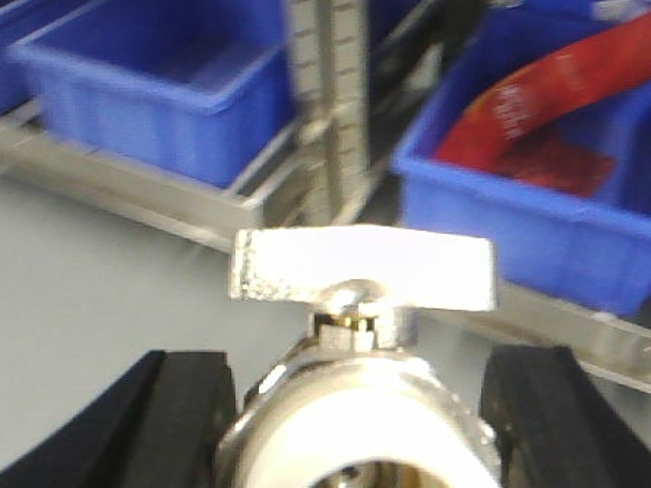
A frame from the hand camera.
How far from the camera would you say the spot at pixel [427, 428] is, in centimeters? 9.9 cm.
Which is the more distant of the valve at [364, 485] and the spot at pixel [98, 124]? The spot at pixel [98, 124].
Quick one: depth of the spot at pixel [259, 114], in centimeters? 111.8 cm.
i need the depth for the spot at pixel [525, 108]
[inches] 42.9 in.
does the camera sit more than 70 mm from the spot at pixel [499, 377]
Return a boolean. True
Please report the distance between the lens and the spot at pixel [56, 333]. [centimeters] 118.3 cm.
